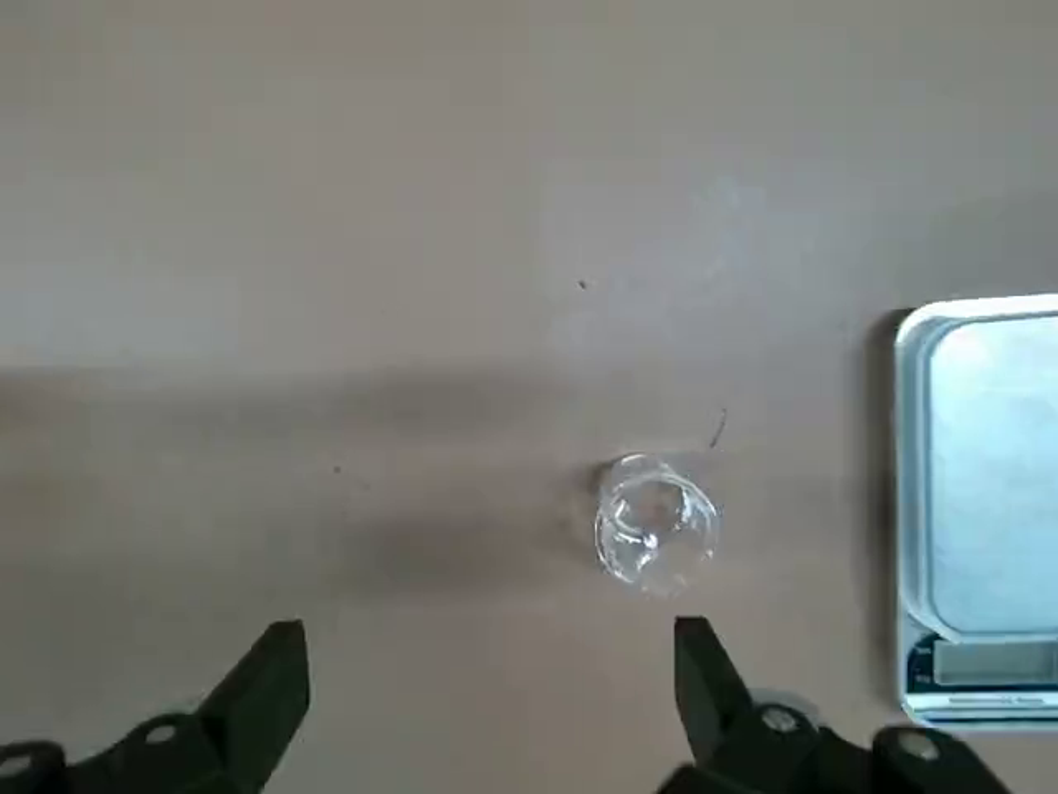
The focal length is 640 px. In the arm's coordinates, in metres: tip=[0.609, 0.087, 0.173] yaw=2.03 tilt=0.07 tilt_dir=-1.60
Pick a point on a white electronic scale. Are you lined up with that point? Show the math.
White electronic scale: pixel (989, 497)
Where the gripper would land: (536, 481)
Error right in the picture ≈ 0.202 m
Error up in the picture ≈ 0.000 m
Picture right, in the arm's axes = (cos(yaw), sin(yaw)) = (cos(2.03), sin(2.03)) = (-0.443, 0.896)
Picture up, in the arm's axes = (-sin(yaw), cos(yaw)) = (-0.896, -0.443)
Move = error right × picture right + error up × picture up = 0.202 × (-0.443, 0.896) + 0.000 × (-0.896, -0.443) = (-0.089, 0.181) m
Target = tip + move = (0.609, 0.087) + (-0.089, 0.181) = (0.520, 0.268) m
Distance to move = √((-0.089)² + 0.181²) = 0.202 m
Lined up (within 0.02 m)? 0.202 ≥ 0.02, so no
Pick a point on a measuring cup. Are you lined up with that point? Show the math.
Measuring cup: pixel (655, 525)
Where the gripper would land: (536, 481)
Error right in the picture ≈ 0.060 m
Error up in the picture ≈ -0.022 m
Picture right, in the arm's axes = (cos(yaw), sin(yaw)) = (cos(2.03), sin(2.03)) = (-0.443, 0.896)
Picture up, in the arm's axes = (-sin(yaw), cos(yaw)) = (-0.896, -0.443)
Move = error right × picture right + error up × picture up = 0.060 × (-0.443, 0.896) + (-0.022) × (-0.896, -0.443) = (-0.007, 0.064) m
Target = tip + move = (0.609, 0.087) + (-0.007, 0.064) = (0.602, 0.151) m
Distance to move = √((-0.007)² + 0.064²) = 0.064 m
Lined up (within 0.02 m)? 0.064 ≥ 0.02, so no
